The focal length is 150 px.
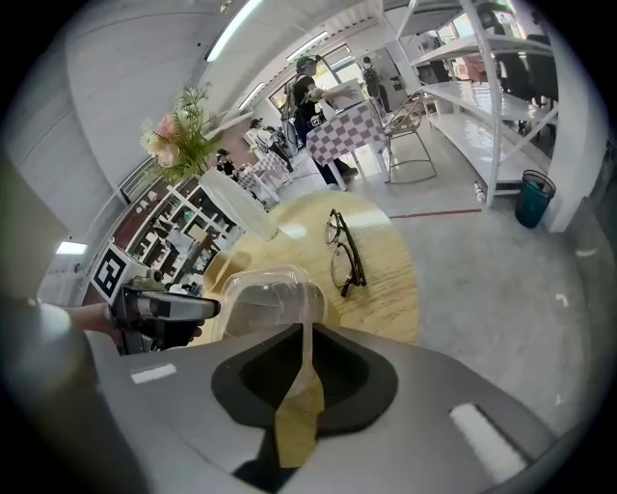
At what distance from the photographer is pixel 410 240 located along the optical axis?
0.867m

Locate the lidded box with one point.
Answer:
(274, 294)

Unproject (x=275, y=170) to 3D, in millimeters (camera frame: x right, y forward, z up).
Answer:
(-650, 2621, 1612)

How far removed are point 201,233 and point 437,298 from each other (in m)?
2.501

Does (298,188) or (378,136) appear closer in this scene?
(378,136)

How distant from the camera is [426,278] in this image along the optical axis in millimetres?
691

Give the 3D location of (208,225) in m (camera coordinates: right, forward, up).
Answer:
(-2.647, 3.410, 0.709)

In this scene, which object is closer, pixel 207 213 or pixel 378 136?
pixel 378 136

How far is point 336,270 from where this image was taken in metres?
0.195

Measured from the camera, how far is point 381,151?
3.467 feet

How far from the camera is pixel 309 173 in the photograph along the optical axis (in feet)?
9.030

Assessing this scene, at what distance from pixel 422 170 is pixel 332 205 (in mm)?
1525

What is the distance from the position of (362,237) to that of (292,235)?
159 millimetres

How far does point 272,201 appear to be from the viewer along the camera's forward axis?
2.922 metres

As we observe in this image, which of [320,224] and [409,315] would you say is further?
[320,224]

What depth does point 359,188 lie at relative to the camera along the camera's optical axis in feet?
5.000

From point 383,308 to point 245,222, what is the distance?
305 millimetres

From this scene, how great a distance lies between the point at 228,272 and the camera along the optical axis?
324 mm
